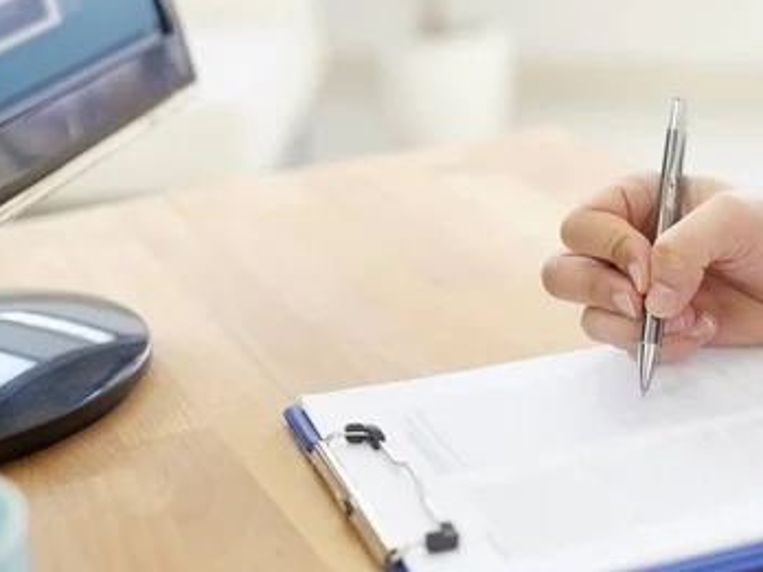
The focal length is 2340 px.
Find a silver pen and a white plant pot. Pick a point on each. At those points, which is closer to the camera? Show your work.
Silver pen: pixel (658, 229), depth ~ 112.1 cm
White plant pot: pixel (452, 86), depth ~ 304.8 cm
Compare the depths: 112.1 < 304.8
Closer: silver pen
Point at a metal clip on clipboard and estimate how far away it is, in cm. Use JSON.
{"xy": [358, 505], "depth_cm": 94.3}
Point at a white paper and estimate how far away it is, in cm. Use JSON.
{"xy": [647, 456], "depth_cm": 97.8}
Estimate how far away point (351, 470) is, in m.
0.973
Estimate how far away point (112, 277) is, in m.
1.244
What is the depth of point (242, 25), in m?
2.651
